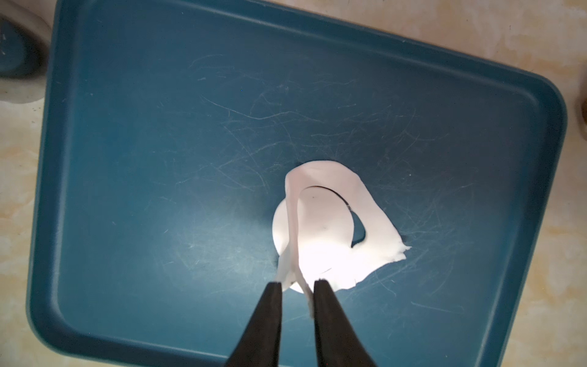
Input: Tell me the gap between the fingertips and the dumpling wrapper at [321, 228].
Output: ~2.7 in
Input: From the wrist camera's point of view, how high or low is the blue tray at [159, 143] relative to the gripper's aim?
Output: Up 1.7 in
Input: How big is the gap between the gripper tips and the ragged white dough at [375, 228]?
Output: ~3.7 in
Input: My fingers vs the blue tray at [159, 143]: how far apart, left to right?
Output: Left 4.1 in
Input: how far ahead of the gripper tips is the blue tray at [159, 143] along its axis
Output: ~3.4 in
